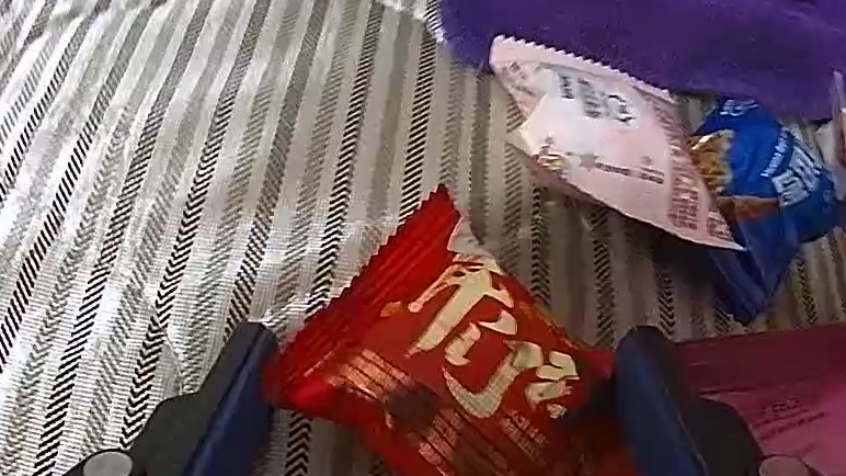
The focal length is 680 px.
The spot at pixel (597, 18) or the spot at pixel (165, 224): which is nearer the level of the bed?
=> the spot at pixel (165, 224)
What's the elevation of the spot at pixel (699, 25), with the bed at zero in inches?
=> 1.2 inches
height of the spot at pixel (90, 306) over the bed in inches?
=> 0.0 inches
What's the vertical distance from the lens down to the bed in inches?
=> 5.1 inches
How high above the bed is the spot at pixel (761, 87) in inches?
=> 0.7 inches
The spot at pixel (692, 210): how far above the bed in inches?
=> 1.1 inches
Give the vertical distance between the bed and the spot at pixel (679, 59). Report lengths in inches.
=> 0.7 inches
